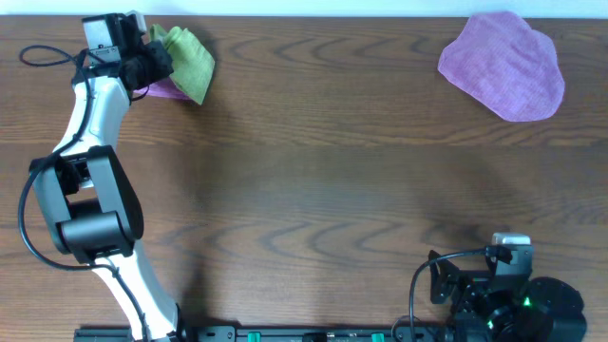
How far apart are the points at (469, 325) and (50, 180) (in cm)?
63.5
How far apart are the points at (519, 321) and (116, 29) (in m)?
0.720
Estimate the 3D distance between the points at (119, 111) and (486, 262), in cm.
60.8
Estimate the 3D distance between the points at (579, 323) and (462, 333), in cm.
25.9
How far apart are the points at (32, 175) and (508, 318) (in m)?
0.593
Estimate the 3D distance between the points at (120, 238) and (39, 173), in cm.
11.6
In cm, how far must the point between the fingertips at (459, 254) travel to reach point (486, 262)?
4.9
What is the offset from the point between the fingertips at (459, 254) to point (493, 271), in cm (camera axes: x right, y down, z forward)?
5.0, 2.5, -0.9
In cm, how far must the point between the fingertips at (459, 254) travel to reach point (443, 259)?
7.3
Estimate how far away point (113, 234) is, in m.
0.519
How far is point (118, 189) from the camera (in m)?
0.505
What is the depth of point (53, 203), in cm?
49.8
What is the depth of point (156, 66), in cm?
81.6
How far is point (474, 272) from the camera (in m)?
0.595
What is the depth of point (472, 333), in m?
0.686
